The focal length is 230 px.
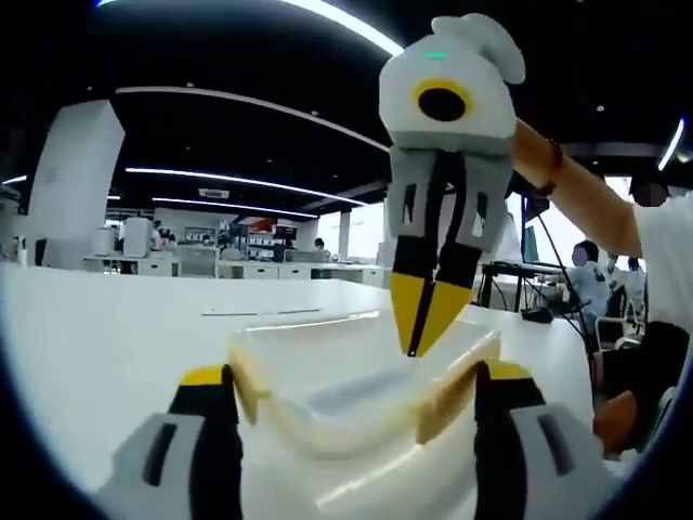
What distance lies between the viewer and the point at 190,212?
15.950 feet

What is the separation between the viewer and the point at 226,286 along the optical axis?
0.77 meters

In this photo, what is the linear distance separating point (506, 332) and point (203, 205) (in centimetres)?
650.0

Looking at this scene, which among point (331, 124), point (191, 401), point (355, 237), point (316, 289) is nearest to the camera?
point (191, 401)

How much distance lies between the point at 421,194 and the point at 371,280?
313.6 centimetres

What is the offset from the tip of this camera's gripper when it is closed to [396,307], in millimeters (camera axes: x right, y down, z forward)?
(28, -23, 4)

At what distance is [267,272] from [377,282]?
159.9 centimetres

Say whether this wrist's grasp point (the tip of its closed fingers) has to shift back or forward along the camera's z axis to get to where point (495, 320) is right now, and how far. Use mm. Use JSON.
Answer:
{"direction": "forward", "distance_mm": 358}

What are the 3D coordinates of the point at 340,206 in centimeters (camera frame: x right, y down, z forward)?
(-27.9, -127.2, 545.0)

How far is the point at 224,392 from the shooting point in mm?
69

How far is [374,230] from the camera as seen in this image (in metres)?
5.25

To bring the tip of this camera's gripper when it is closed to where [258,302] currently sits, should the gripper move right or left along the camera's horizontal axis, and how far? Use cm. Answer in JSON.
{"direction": "left", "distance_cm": 24.9}

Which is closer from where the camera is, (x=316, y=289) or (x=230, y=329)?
(x=230, y=329)

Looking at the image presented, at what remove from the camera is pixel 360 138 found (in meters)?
3.16

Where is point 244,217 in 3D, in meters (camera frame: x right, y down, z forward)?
(-2.799, -1.080, 5.404)

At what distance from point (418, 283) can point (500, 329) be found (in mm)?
423

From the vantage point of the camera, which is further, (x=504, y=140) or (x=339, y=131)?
(x=339, y=131)

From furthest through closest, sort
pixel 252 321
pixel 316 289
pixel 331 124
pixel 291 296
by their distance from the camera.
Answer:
pixel 331 124, pixel 316 289, pixel 291 296, pixel 252 321

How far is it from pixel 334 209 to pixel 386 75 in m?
5.53

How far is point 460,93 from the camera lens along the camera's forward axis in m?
0.08

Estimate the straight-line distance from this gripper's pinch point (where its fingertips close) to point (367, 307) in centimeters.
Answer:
51.5

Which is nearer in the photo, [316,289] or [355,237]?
[316,289]

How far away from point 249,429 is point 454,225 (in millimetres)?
205

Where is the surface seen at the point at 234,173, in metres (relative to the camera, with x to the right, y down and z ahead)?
(-2.503, -1.807, 4.167)

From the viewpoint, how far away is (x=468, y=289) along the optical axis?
0.366 ft

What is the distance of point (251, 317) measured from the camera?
1.418 ft

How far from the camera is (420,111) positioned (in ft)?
0.32
